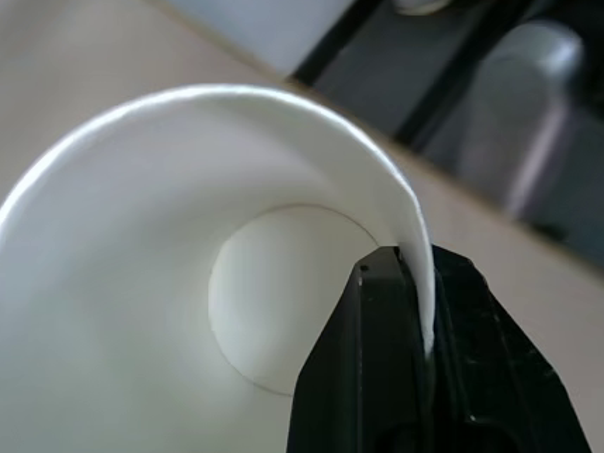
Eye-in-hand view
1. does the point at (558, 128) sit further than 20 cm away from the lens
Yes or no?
Yes.
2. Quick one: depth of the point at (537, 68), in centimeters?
About 39.3 cm.
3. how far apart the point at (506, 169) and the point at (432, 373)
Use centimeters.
About 42.3 cm, straight-line.
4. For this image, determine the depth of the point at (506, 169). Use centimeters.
The point at (506, 169) sits about 45.4 cm away.
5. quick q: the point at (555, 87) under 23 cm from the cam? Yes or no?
No.
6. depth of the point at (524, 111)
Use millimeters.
Its depth is about 418 mm.
